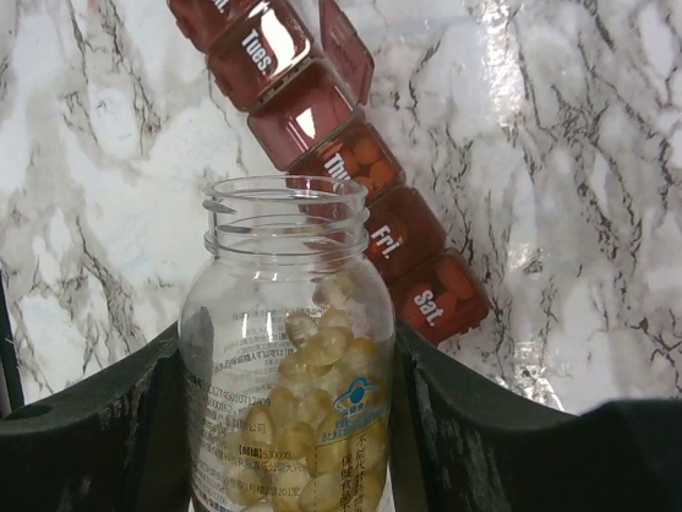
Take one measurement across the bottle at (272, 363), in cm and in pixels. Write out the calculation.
Actual size ≈ 4.5 cm
Edge pixels: (185, 363), (392, 363)
Size in pixels = 392 − 185 = 207 px
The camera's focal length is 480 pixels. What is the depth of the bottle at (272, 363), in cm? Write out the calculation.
Depth = focal length × actual size ÷ size in pixels = 480 × 4.5 ÷ 207 = 10.4 cm
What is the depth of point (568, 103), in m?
0.172
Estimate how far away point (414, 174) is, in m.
0.192
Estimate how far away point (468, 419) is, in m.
0.066
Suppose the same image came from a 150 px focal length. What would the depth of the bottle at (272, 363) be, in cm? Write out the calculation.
Depth = focal length × actual size ÷ size in pixels = 150 × 4.5 ÷ 207 = 3.3 cm
